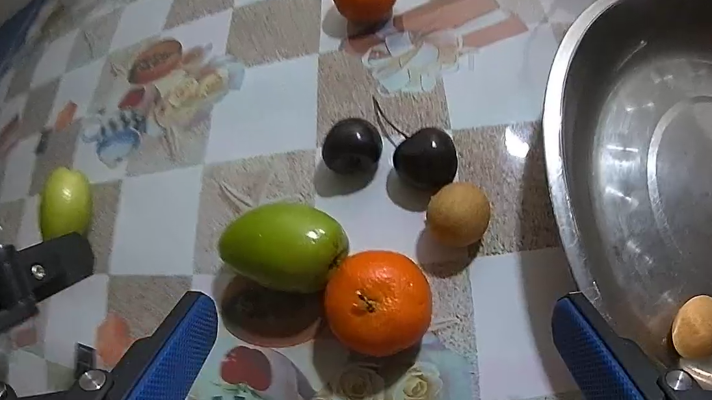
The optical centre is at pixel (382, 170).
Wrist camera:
### What are the camera-frame x, y, z coordinates of the tangerine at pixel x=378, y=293, in cm? The axes are x right, y down, z forward.
(-0.1, 3.8, 13.2)

